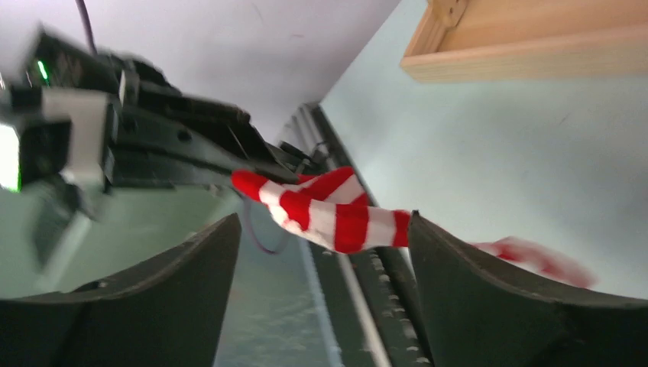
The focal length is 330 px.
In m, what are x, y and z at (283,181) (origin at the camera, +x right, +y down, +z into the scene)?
(-0.029, -0.001, 0.221)

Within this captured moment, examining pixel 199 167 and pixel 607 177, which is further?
pixel 607 177

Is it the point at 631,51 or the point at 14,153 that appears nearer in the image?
the point at 14,153

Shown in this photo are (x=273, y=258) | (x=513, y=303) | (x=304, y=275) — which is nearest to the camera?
(x=513, y=303)

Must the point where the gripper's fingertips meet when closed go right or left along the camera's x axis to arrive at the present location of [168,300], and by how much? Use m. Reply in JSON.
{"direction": "left", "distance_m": 0.036}

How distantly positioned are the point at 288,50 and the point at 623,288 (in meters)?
0.711

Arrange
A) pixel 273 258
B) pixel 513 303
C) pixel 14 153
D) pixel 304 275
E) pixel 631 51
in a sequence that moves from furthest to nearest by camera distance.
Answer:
pixel 273 258
pixel 304 275
pixel 631 51
pixel 14 153
pixel 513 303

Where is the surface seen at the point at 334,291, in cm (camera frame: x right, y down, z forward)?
(1.1, 16.4, 50.1)

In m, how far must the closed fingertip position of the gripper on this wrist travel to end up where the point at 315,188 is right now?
0.063

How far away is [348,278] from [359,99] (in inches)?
14.14

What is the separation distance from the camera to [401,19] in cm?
65.9

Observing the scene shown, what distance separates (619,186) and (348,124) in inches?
17.61

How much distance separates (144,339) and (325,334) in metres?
0.453

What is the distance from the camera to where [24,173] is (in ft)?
0.592

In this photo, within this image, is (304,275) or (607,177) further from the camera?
(304,275)

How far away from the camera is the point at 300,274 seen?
22.95 inches

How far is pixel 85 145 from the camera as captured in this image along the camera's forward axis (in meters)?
0.208

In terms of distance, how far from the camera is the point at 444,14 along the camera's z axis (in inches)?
19.93

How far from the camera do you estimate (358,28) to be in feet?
2.518

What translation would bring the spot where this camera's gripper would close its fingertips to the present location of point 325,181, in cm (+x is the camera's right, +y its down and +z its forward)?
(0.1, -1.8, 6.6)

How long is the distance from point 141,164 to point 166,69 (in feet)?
1.966

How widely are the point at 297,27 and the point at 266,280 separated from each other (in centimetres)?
55.2

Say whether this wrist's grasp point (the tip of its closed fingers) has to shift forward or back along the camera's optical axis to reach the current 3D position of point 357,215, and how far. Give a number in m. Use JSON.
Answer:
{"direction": "forward", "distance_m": 0.040}

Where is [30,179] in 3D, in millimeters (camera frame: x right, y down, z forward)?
(-168, -2, 185)

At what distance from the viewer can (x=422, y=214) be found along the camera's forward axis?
1.439ft

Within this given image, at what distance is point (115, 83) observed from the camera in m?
0.261

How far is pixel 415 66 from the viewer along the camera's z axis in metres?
0.496
